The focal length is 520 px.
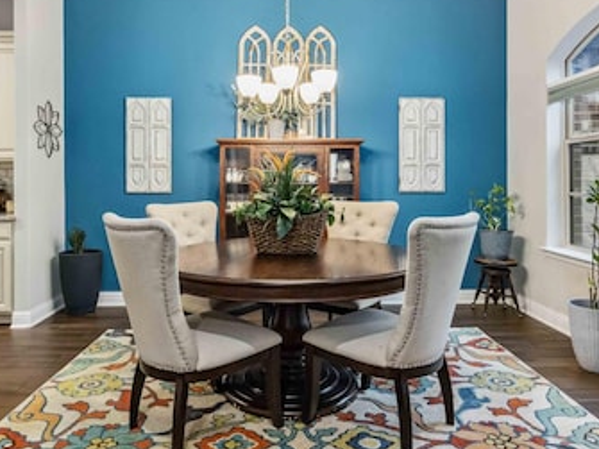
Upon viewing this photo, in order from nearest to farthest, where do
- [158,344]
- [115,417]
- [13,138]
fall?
[158,344] → [115,417] → [13,138]

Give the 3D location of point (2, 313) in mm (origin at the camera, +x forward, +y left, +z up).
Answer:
(4101, 2325, -688)

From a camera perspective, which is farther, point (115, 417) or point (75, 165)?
point (75, 165)

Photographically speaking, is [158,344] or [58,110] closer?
[158,344]

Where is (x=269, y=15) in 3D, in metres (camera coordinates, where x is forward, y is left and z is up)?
(4.57, 0.28, 1.89)

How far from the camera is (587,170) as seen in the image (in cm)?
390

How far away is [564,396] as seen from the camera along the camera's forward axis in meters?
2.81

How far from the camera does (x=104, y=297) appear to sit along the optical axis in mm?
4735

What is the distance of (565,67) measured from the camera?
406 centimetres

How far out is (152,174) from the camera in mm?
4659

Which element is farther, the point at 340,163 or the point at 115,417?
the point at 340,163

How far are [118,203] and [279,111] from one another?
1.67 m

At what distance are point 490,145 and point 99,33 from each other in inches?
146

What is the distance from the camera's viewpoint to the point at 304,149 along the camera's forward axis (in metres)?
4.40

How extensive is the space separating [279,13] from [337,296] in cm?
327

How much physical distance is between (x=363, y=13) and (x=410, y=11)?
423 mm

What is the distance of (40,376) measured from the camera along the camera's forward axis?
309 centimetres

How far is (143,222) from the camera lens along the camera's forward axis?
76.1 inches

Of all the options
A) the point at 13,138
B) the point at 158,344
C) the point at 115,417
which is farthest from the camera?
the point at 13,138

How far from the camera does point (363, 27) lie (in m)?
4.63

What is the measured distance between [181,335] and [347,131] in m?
3.04

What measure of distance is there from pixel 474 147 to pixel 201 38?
2.67m

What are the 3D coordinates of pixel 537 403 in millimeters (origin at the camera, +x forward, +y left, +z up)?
(2728, -1186, -885)
